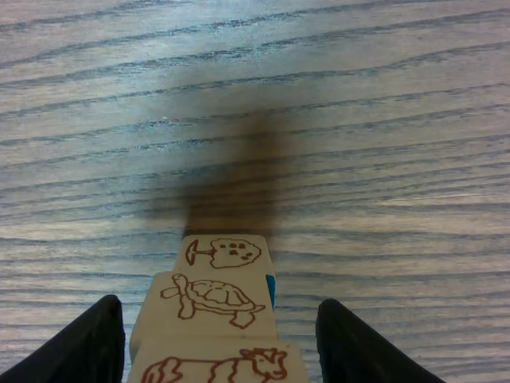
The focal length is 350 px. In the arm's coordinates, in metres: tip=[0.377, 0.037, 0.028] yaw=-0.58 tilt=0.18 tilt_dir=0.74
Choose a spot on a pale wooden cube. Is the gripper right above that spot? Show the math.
Pale wooden cube: at (175, 360)
Spot straight below the gripper: (224, 260)
Offset right in the picture ≈ -0.011 m
Offset up in the picture ≈ 0.012 m (measured in the arm's xy plane; from this camera angle, the point appears below the landing spot)
Picture right, in the arm's axes = (cos(yaw), sin(yaw)) = (cos(-0.58), sin(-0.58)) = (0.836, -0.548)
Picture up, in the arm's axes = (-sin(yaw), cos(yaw)) = (0.548, 0.836)
Move = offset right × picture right + offset up × picture up = -0.011 × (0.836, -0.548) + 0.012 × (0.548, 0.836) = (-0.003, 0.016) m
Goal = tip + move = (0.377, 0.037) + (-0.003, 0.016) = (0.374, 0.053) m
Distance to move = √((-0.003)² + 0.016²) = 0.016 m
Lined up (within 0.02 m)? 0.016 < 0.02, so yes
